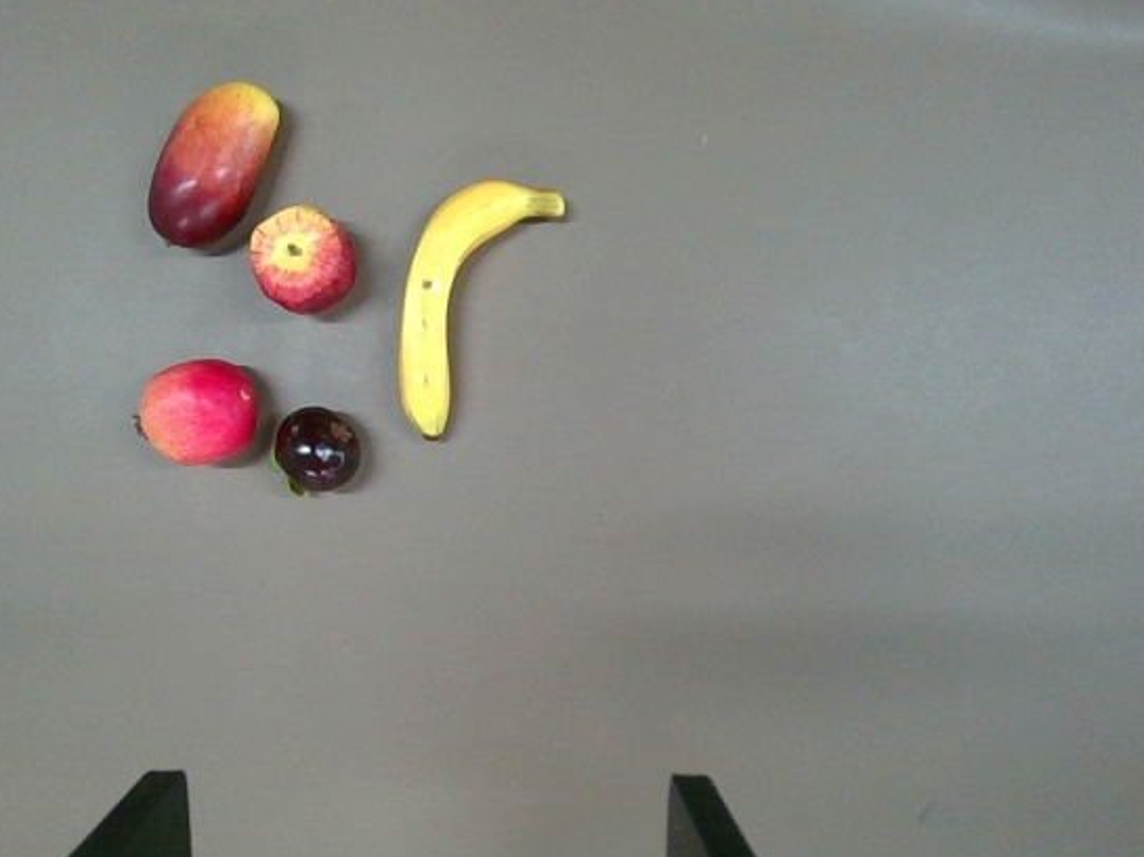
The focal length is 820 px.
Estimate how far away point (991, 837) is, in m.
0.61
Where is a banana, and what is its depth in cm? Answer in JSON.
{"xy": [479, 211], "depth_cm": 55.4}
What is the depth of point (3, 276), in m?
0.61
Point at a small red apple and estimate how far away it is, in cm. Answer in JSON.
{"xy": [301, 253], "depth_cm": 53.5}
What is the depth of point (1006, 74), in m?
0.56
